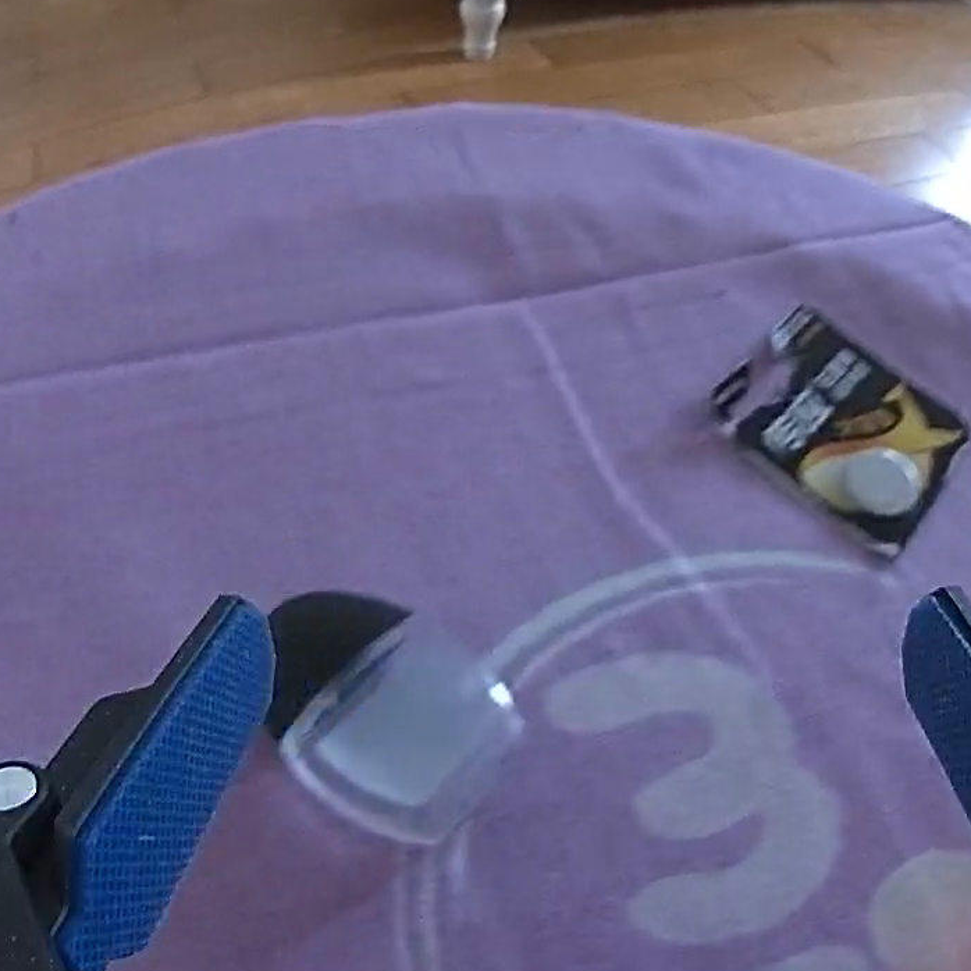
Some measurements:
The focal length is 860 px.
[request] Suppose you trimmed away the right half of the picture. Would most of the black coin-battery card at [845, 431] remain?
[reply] No
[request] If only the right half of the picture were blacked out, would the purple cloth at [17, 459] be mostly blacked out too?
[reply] No
